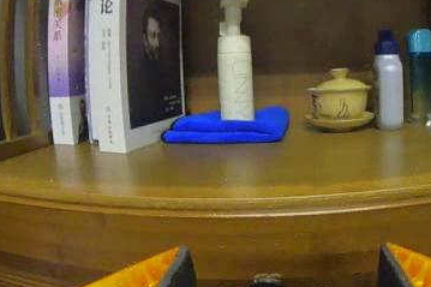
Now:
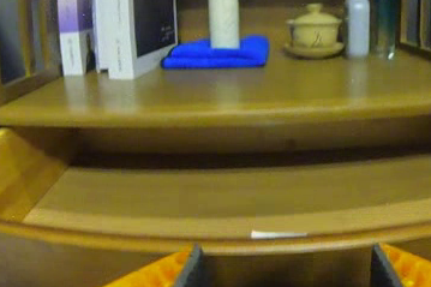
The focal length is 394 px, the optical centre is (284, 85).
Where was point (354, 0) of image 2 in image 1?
[384, 61]
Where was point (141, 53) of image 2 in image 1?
[136, 123]
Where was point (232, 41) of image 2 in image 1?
[245, 112]
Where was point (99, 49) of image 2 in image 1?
[91, 117]
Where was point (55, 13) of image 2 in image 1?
[46, 75]
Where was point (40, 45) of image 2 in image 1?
[26, 107]
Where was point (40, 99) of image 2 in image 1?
[20, 169]
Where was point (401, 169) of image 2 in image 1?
out of view
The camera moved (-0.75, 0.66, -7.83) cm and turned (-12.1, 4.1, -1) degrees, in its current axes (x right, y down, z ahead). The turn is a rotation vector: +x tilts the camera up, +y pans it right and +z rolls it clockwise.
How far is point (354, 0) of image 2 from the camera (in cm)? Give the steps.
Match in image 1: (384, 61)
Lens distortion: too large to triangulate
Estimated depth ≈ 54.1 cm
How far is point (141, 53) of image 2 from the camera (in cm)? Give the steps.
Match in image 1: (136, 123)
Lens distortion: too large to triangulate
Estimated depth ≈ 46.5 cm
